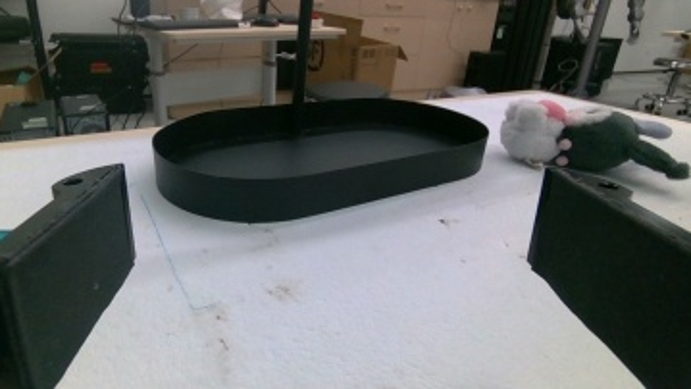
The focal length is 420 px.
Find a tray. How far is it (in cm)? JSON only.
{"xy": [299, 183], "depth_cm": 25.7}
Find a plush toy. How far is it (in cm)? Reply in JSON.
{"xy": [584, 139], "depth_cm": 34.9}
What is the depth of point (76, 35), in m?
2.49
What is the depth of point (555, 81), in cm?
347.2
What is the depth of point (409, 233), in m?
0.26
